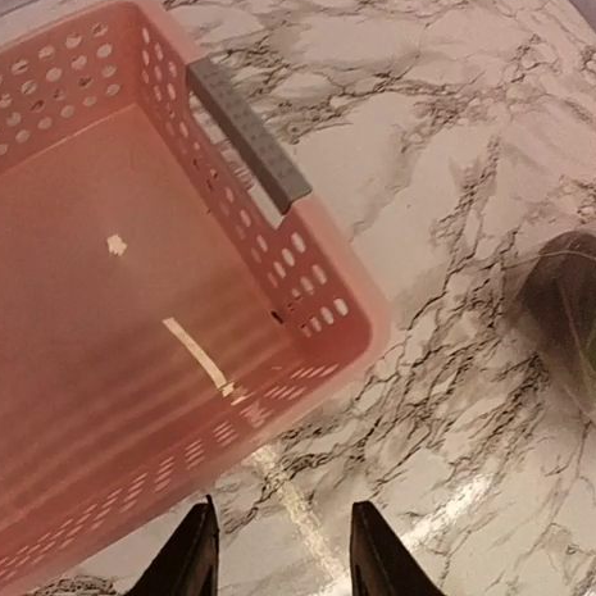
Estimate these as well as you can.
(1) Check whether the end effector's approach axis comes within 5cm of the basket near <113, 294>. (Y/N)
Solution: N.
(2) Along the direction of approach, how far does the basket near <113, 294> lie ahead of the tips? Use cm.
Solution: Approximately 13.4cm.
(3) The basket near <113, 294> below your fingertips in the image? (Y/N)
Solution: N.
